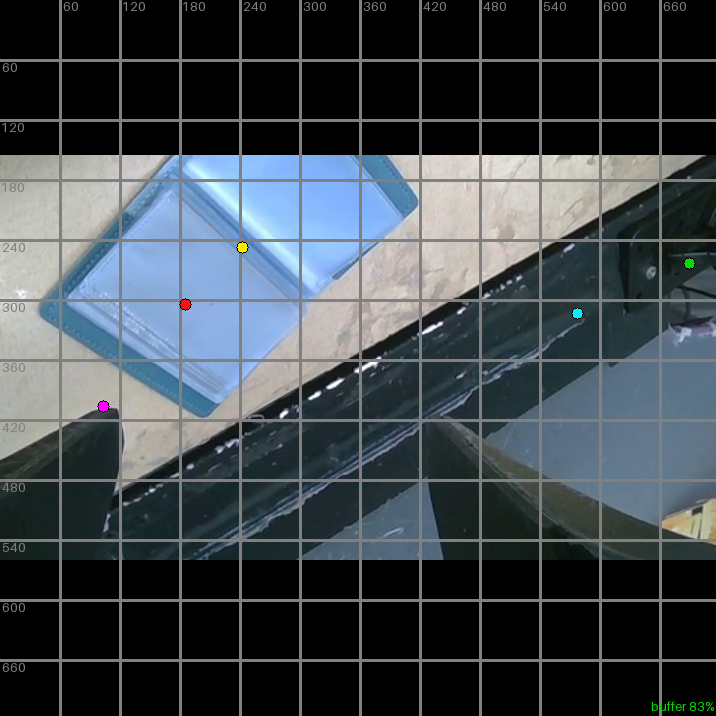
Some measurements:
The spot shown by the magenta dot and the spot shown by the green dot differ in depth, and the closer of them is the spot shown by the magenta dot.
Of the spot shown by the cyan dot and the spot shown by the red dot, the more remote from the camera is the spot shown by the cyan dot.
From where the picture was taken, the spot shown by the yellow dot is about 0.26 m away.
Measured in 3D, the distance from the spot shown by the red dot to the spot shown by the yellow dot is 0.04 m.
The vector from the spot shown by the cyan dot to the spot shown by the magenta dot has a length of 0.32 m.
